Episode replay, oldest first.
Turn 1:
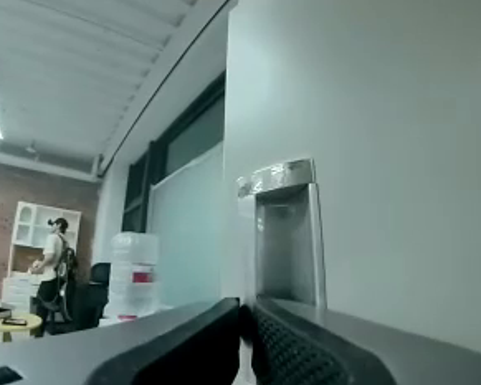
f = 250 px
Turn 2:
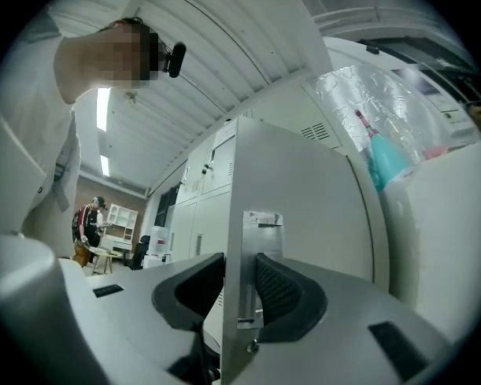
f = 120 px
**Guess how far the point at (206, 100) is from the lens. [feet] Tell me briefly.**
I'd say 4.5 feet.

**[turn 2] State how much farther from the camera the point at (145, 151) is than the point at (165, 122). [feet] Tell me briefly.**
1.9 feet more distance.

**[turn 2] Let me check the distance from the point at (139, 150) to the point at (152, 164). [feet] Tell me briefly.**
1.9 feet or so.

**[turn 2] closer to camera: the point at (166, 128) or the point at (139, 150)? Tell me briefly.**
The point at (166, 128) is the nearer one.

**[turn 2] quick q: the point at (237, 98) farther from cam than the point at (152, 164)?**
No

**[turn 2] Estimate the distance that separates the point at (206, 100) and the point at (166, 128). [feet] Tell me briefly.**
About 3.0 feet apart.

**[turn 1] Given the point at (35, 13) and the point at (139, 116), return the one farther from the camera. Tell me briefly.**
The point at (139, 116), by depth.

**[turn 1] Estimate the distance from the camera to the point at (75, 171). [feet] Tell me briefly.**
Around 12.2 feet.

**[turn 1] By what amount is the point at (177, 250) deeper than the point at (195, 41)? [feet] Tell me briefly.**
1.5 feet, approximately.

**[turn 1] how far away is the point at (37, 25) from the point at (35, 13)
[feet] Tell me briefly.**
They're about 0.4 feet apart.

